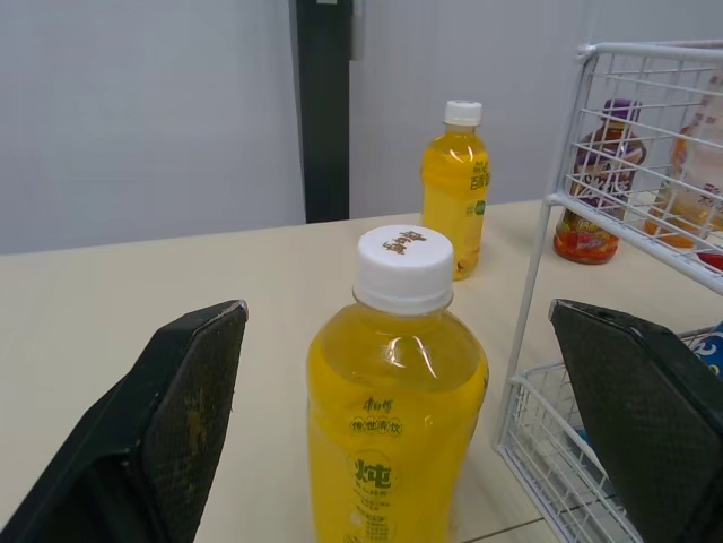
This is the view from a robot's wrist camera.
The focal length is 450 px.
**Question:** depth from camera for the yellow bottle at <395, 419>
Options: 132 millimeters | 570 millimeters | 1181 millimeters | 275 millimeters
**Answer:** 132 millimeters

**Question:** depth from camera for the surface at <190, 43>
Options: 132 millimeters | 210 millimeters | 531 millimeters | 334 millimeters
**Answer:** 531 millimeters

**Question:** depth from camera for the surface at <467, 188>
Options: 384 millimeters | 651 millimeters
**Answer:** 384 millimeters

**Question:** depth from camera for the surface at <550, 465>
Options: 246 millimeters | 134 millimeters
**Answer:** 246 millimeters

**Question:** depth from camera for the surface at <560, 268>
Options: 451 millimeters | 991 millimeters | 205 millimeters
**Answer:** 451 millimeters

